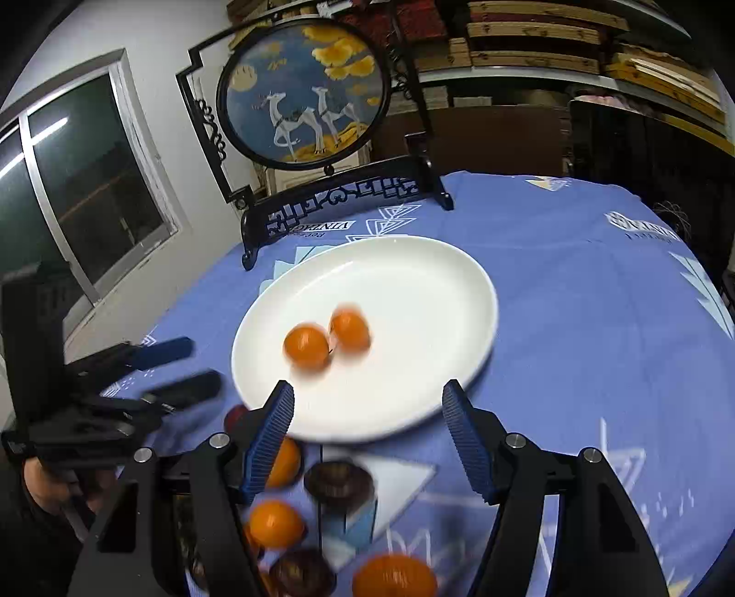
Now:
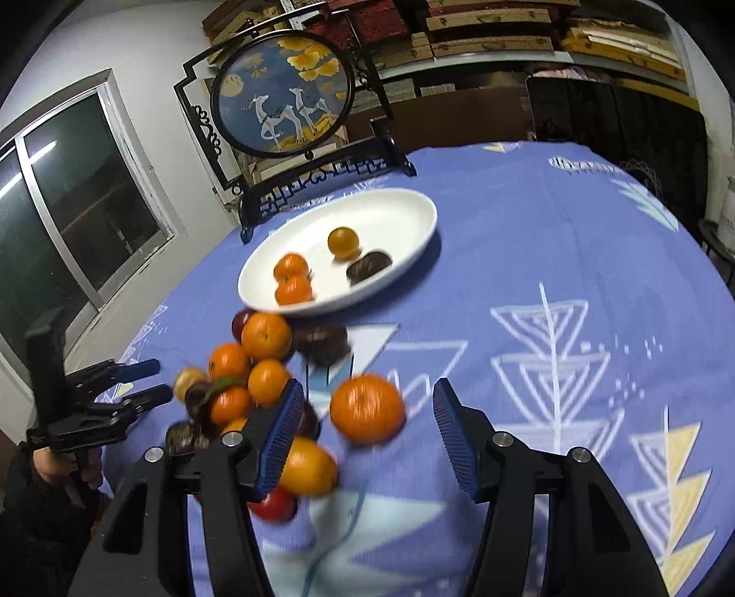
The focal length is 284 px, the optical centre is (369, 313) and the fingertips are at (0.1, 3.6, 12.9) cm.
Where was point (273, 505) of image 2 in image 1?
out of view
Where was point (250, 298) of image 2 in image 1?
[246, 382]
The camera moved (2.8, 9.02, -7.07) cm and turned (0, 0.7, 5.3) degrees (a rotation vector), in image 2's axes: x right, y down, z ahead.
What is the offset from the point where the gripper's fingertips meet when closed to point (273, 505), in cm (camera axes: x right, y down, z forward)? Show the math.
Match in image 1: out of view, so can't triangulate
Depth by eye ≈ 13.0 cm
Right of the camera ≈ -5.6 cm
Down from the camera ≈ 11.2 cm
Offset = (right, down, depth) − fingertips = (-5.6, 11.2, 13.0) − (0.1, 3.6, 12.9) = (-5.7, 7.6, 0.1) cm
Would closing now pinch that exact spot? no
